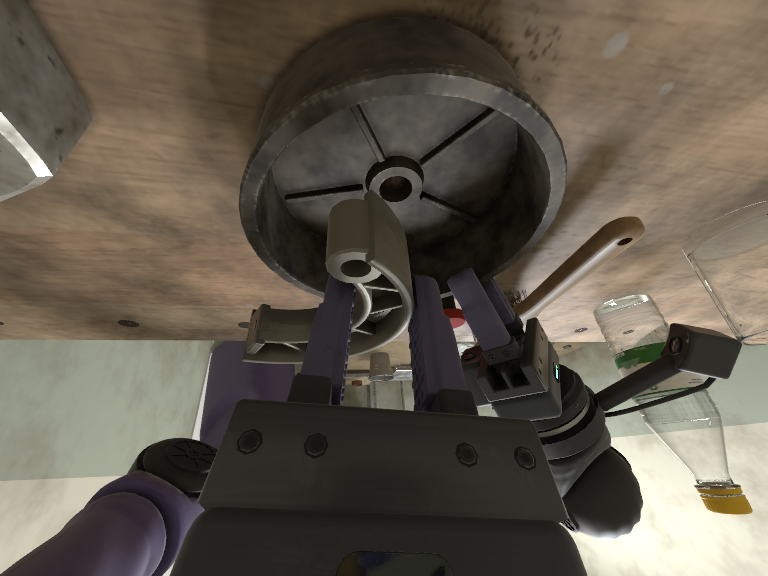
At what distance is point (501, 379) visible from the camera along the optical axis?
204 millimetres

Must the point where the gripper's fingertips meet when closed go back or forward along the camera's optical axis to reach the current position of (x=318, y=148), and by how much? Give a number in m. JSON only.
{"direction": "forward", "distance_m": 0.028}

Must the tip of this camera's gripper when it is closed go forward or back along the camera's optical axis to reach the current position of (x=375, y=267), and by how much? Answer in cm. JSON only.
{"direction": "back", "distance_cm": 4.3}

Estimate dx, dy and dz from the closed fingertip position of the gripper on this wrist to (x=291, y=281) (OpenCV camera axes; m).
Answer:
(-0.057, -0.003, 0.057)

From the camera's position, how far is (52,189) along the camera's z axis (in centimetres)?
17.4

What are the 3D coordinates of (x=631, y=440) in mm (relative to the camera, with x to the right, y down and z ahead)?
(2545, 1568, 3067)

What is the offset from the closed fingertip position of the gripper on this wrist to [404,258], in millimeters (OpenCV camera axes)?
(8, -9, -25)

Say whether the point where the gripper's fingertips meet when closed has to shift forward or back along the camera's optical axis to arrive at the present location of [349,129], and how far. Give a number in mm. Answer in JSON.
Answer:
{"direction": "forward", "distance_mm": 21}

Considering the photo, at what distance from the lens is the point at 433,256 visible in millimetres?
233

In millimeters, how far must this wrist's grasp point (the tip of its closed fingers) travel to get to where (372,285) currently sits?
23

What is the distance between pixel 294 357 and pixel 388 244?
97 mm

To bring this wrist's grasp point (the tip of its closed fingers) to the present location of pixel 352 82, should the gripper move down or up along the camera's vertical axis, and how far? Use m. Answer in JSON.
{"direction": "up", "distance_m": 0.063}

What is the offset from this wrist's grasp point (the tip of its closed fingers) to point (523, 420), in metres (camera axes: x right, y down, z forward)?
(0.034, 0.033, -0.059)

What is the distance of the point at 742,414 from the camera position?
2.288 metres

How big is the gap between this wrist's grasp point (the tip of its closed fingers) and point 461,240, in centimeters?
11.4

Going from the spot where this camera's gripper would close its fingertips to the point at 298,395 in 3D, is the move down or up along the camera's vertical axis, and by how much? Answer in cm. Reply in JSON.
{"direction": "down", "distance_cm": 2.8}

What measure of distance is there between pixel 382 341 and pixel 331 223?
6.6 centimetres

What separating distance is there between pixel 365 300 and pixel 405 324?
21 millimetres

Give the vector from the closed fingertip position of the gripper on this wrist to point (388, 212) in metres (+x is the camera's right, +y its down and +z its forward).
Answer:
(0.002, -0.025, -0.027)

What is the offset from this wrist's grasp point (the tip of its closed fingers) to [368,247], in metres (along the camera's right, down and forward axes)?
(-0.004, -0.011, -0.043)
